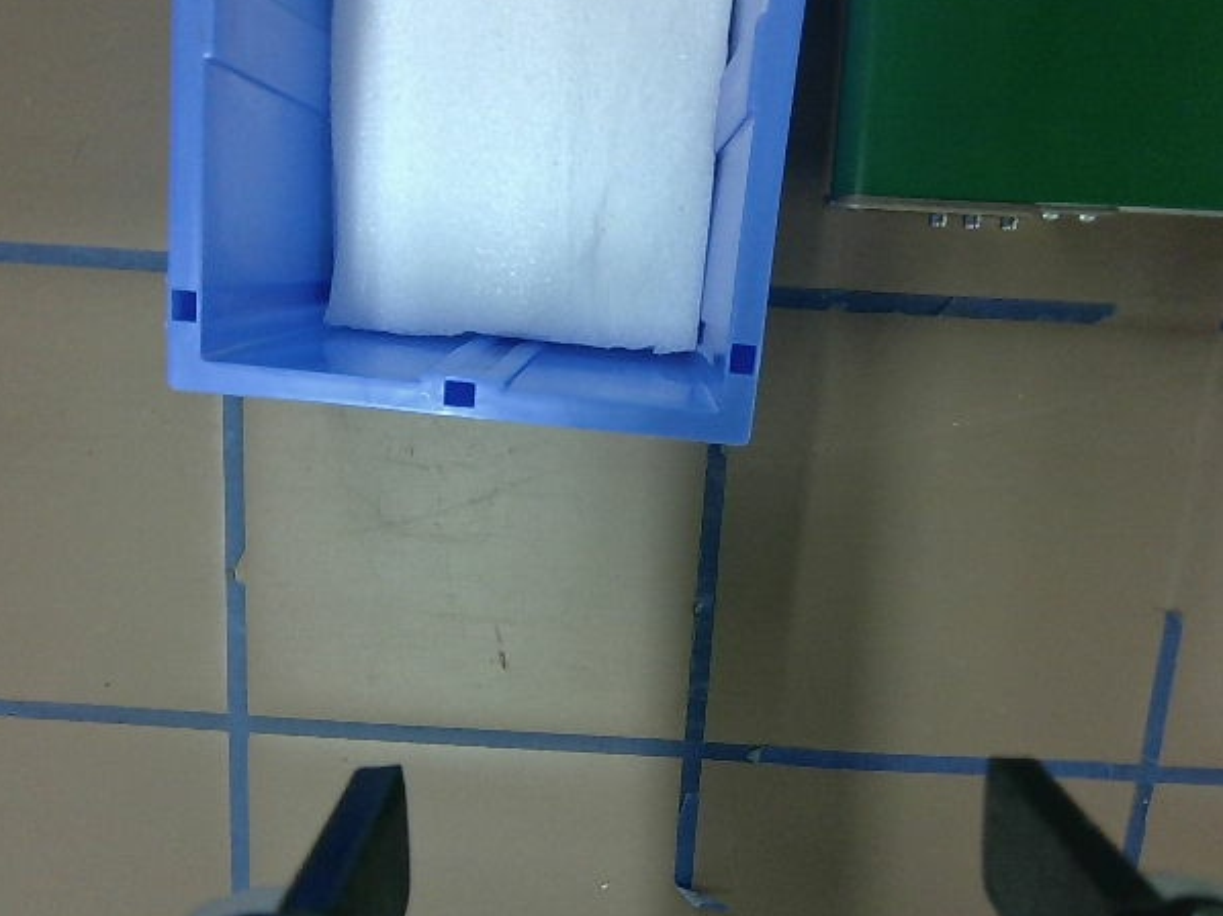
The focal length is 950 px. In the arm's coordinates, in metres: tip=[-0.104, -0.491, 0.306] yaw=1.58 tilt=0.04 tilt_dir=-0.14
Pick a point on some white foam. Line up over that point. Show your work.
White foam: pixel (524, 97)
Spot straight below the gripper: (648, 470)
Offset right in the image ≈ -0.051 m
Offset up in the image ≈ 0.168 m
Image right, in the arm's axes = (cos(yaw), sin(yaw)) = (cos(1.58), sin(1.58)) = (-0.009, 1.000)
Image up, in the arm's axes = (-sin(yaw), cos(yaw)) = (-1.000, -0.009)
Move = offset right × image right + offset up × image up = -0.051 × (-0.009, 1.000) + 0.168 × (-1.000, -0.009) = (-0.168, -0.053) m
Goal = tip + move = (-0.104, -0.491) + (-0.168, -0.053) = (-0.272, -0.544) m
Distance to move = √((-0.168)² + (-0.053)²) = 0.176 m
Lined up already (within 0.02 m)? 0.176 ≥ 0.02, so no
